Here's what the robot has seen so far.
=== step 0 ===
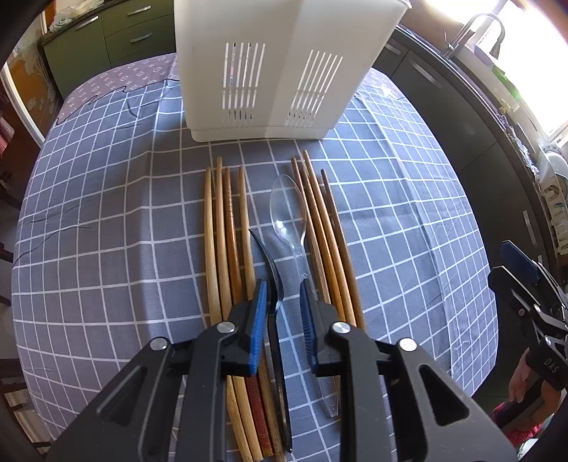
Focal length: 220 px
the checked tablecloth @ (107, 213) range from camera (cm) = 13.4
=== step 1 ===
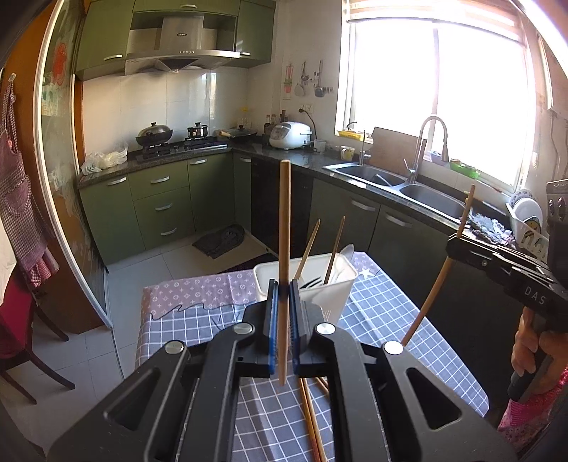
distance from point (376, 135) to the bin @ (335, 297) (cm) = 136.3
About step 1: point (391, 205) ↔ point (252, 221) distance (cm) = 119.7
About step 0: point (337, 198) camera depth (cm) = 18.1
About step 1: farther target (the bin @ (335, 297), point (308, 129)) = point (308, 129)
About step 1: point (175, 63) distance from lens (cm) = 121.3
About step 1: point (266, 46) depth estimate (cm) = 149.9
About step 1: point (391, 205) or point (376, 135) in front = point (391, 205)
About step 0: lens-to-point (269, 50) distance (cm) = 9.9
